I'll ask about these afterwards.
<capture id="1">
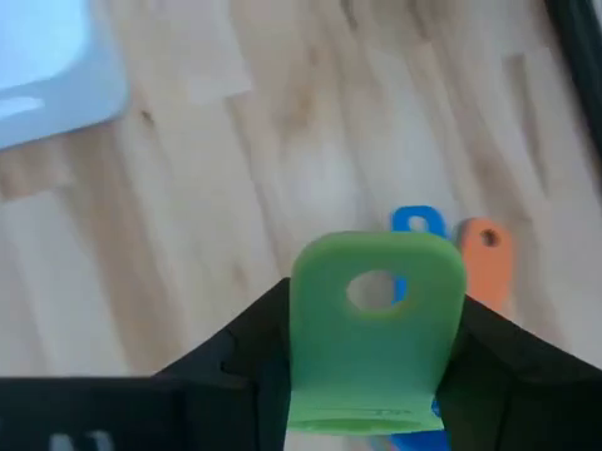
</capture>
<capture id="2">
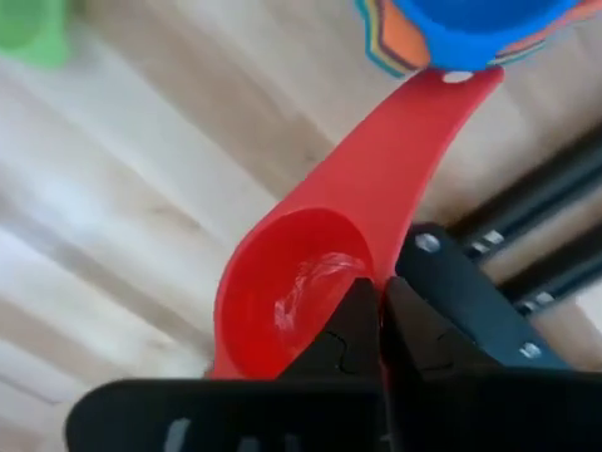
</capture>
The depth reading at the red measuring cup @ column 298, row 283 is 6 inches.
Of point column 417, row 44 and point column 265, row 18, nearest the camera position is point column 417, row 44.
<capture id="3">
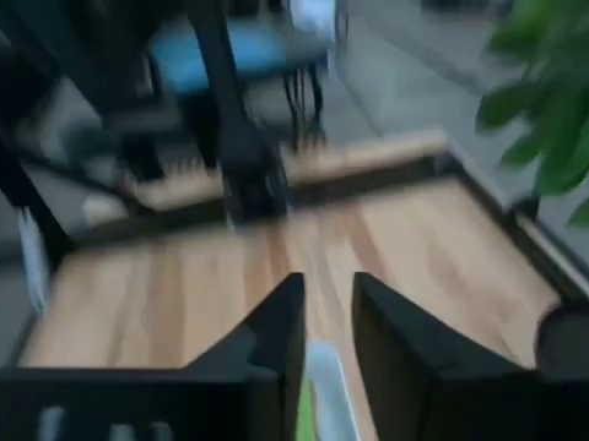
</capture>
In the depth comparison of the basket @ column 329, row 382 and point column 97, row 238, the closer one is the basket @ column 329, row 382.
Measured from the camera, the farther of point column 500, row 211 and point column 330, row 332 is point column 500, row 211.
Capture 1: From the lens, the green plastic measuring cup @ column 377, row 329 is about 3 inches away.
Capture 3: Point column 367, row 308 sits 3 inches from the camera.
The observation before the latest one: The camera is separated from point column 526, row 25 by 4 inches.
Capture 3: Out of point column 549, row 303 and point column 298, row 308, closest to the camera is point column 298, row 308.
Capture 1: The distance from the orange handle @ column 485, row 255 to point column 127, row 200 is 9 inches.
